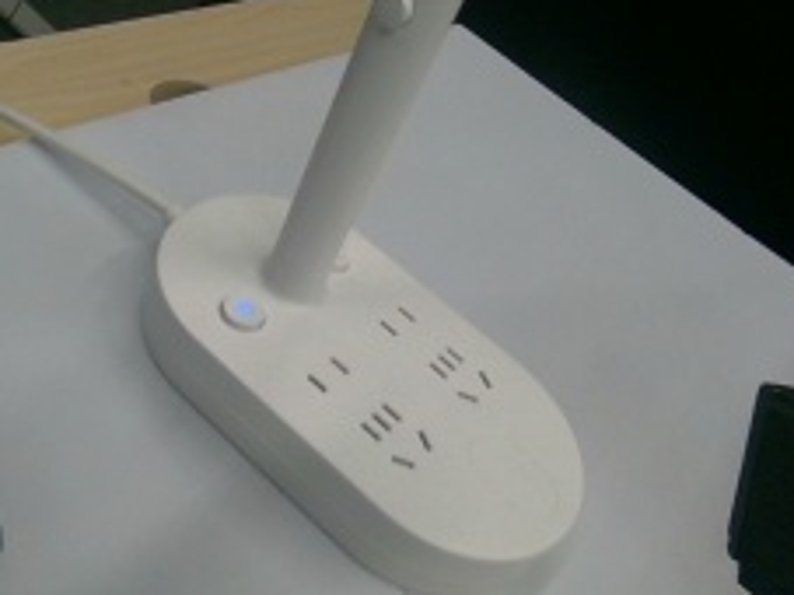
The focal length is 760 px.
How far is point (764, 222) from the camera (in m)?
0.664
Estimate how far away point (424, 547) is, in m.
0.231
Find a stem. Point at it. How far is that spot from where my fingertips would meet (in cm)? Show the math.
Where the fingertips would meet: pixel (358, 407), depth ≈ 11.4 cm
Stem: pixel (341, 162), depth ≈ 23.3 cm
Forward = object depth − fingertip depth = 23.3 − 11.4 = 11.9 cm
Right of the fingertips ≈ 0.5 cm
Down from the fingertips ≈ -6.7 cm
Distance = √(forward² + right² + down²) = √(11.9² + 0.5² + (-6.7)²) = 13.7 cm
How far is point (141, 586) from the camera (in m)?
0.225
